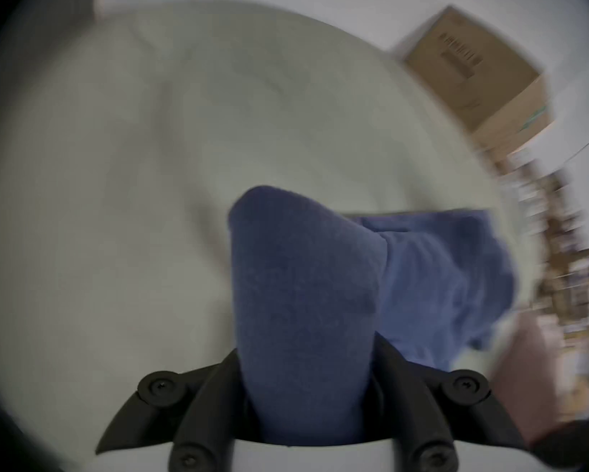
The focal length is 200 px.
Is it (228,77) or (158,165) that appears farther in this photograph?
(228,77)

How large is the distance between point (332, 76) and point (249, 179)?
0.25 m

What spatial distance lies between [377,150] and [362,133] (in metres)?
0.03

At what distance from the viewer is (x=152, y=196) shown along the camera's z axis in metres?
0.13

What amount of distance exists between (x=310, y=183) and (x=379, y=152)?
10.7 centimetres

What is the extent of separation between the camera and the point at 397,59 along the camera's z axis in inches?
21.00

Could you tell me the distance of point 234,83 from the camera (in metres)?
0.18

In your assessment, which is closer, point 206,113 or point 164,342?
point 164,342

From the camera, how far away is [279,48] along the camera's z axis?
0.823 feet

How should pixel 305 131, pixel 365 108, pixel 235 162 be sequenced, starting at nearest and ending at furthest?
pixel 235 162 → pixel 305 131 → pixel 365 108

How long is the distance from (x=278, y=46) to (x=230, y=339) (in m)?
0.42

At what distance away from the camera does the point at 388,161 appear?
0.21 meters

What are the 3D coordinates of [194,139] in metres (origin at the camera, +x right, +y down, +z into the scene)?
(-0.088, -0.081, 0.150)

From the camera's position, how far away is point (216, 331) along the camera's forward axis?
0.12 m

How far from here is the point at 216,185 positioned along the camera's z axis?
144mm

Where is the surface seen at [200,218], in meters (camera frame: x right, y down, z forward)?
(-0.066, -0.012, 0.134)

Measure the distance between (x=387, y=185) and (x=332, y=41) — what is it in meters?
0.47

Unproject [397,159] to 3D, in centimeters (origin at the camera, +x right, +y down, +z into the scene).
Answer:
(12.5, -9.2, 21.4)

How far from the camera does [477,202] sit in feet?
0.84

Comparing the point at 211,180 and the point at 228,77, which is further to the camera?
the point at 228,77

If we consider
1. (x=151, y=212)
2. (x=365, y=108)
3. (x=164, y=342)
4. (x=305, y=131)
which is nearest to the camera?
(x=164, y=342)

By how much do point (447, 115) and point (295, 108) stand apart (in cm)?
51.3

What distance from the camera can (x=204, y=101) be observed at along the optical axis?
0.542ft
